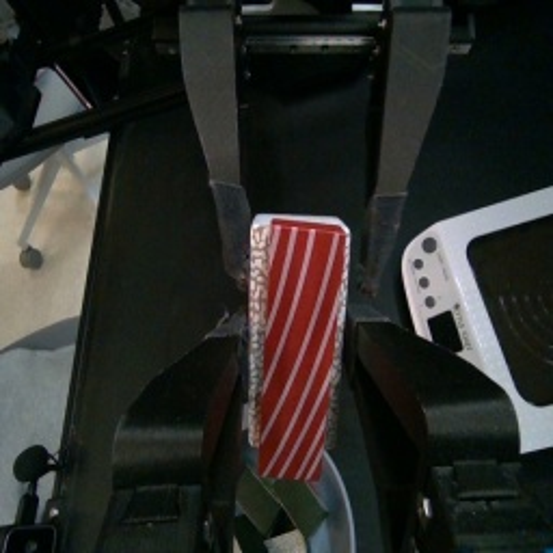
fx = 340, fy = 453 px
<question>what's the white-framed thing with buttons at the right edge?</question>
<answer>looks like a portable cooktop</answer>
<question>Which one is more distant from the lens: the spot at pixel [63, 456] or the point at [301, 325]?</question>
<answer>the spot at pixel [63, 456]</answer>
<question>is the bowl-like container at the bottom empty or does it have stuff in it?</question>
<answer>has stuff in it</answer>
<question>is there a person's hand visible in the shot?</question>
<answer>No, there's no hand in view.</answer>
